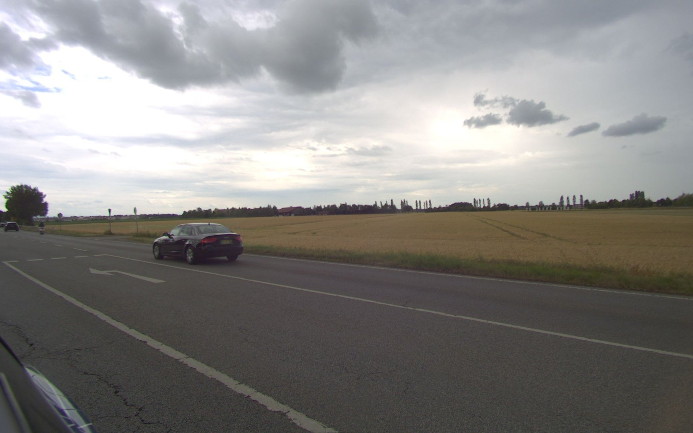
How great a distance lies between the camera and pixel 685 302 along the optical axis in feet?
20.3

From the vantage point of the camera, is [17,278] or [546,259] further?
[546,259]

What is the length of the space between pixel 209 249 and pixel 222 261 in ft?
2.79

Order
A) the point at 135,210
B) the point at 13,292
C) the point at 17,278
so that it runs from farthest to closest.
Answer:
the point at 135,210, the point at 17,278, the point at 13,292

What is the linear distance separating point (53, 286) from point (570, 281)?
12.1 metres

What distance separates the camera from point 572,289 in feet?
24.6

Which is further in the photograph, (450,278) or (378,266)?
(378,266)

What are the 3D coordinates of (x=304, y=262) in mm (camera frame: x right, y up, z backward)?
(-1338, -1689, -13299)

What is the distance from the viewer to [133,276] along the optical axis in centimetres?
1013

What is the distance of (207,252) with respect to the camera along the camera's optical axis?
1160 centimetres

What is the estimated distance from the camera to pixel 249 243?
37.2 feet

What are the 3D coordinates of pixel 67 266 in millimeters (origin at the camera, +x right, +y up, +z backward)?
(-9686, -1777, -12762)

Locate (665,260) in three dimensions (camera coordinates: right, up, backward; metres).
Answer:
(10.19, -1.39, -11.33)

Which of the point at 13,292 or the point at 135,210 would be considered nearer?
the point at 13,292

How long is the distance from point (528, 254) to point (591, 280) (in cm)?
622

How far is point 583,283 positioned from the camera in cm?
805

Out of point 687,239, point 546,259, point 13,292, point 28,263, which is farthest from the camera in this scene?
point 687,239

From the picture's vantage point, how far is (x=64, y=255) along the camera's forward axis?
17.7 m

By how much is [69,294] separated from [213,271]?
387 cm

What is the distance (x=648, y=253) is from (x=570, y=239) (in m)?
11.8

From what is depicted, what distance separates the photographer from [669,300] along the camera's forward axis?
6.38 meters

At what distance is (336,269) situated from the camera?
37.1 feet

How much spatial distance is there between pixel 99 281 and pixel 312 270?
568 cm
